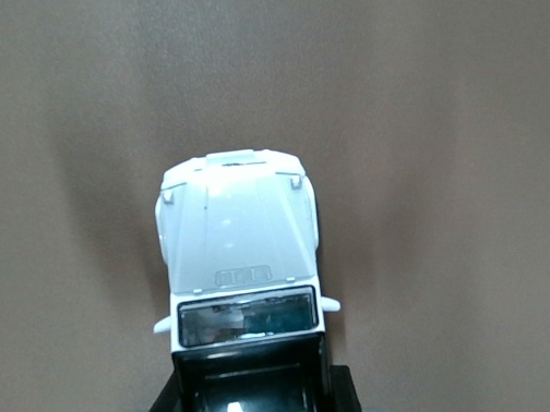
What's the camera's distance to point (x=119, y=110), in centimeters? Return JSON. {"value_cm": 15.2}
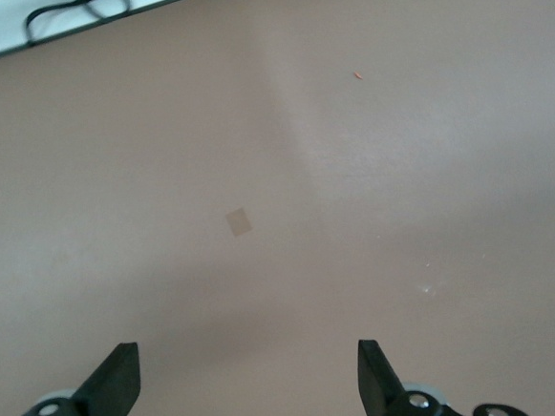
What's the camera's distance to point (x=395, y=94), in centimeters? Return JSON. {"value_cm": 45.3}
